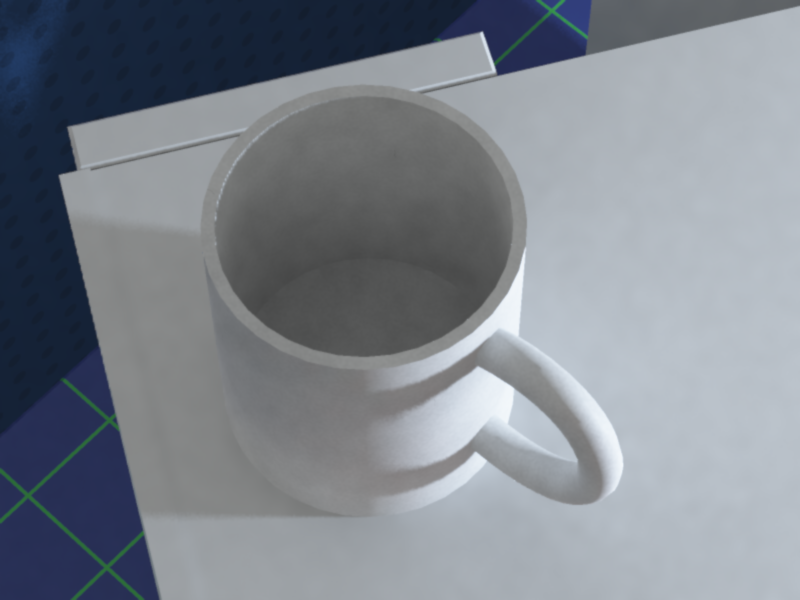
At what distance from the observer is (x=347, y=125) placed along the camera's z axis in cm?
58.6

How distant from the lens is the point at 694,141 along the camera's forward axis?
663 millimetres

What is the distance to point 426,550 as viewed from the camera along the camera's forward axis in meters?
0.611

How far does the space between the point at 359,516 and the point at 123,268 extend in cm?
9.0

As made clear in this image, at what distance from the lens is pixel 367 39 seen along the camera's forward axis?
1.480m

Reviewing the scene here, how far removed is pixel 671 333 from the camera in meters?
0.638

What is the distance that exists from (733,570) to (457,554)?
65mm

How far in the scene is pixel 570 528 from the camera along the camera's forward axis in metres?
0.614

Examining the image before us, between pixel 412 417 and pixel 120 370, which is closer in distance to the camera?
pixel 412 417

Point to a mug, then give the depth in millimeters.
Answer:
(381, 273), 641 millimeters

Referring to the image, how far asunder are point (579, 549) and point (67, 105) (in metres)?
0.692

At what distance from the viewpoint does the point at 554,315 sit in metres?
0.640

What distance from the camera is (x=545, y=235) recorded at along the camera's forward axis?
65.1 cm

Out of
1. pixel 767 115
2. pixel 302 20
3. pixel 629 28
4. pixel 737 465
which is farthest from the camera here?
pixel 302 20

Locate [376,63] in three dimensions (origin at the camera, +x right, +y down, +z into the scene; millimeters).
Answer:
(-6, -62, 675)

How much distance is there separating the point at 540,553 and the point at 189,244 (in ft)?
0.394

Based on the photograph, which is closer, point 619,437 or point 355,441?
point 355,441

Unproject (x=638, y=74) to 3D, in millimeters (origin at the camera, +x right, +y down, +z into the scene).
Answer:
(62, -59, 673)
